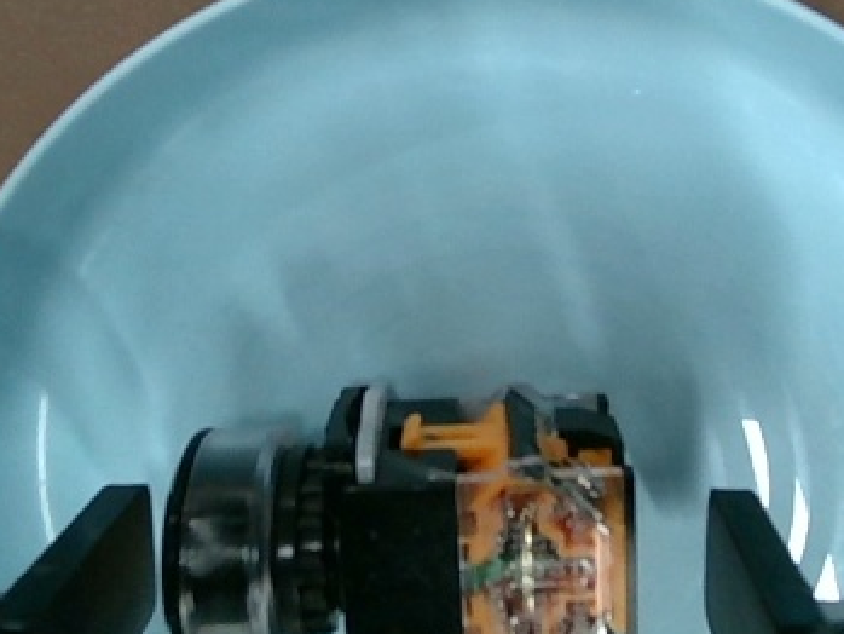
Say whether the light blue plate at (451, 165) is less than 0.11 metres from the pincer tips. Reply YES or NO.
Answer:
YES.
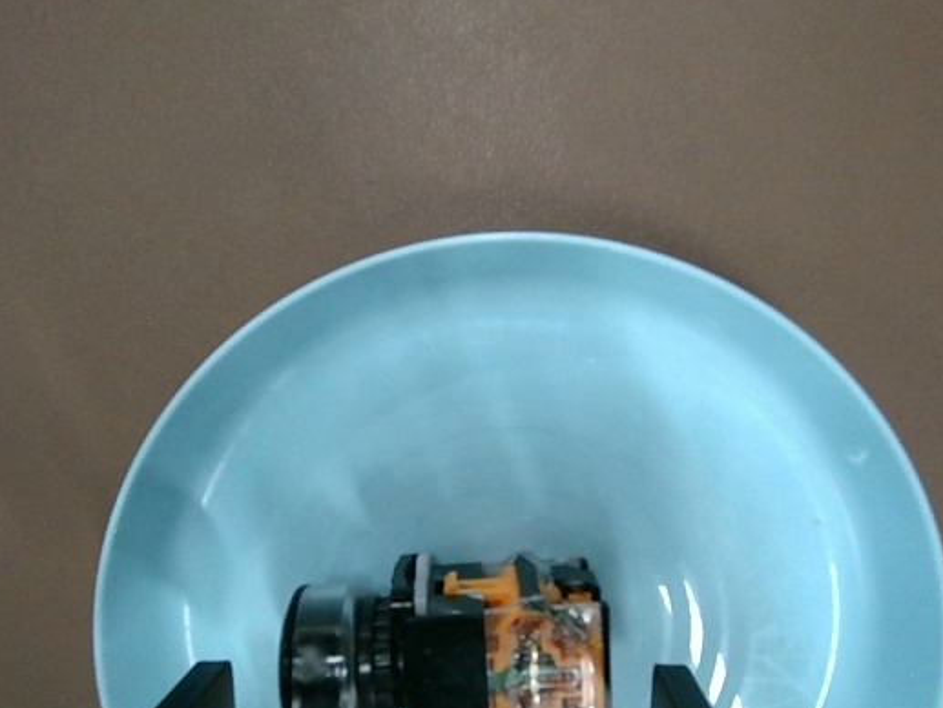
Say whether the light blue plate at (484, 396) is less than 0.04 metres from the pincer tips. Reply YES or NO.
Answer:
NO.
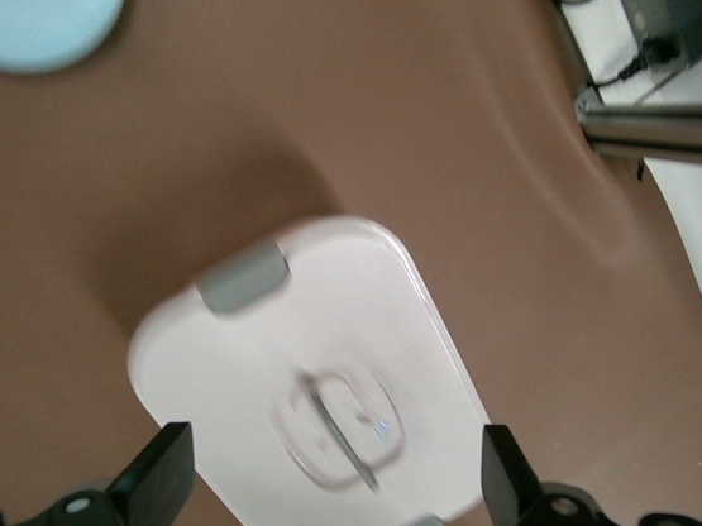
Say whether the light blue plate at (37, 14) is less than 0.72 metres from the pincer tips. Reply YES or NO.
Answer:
YES.
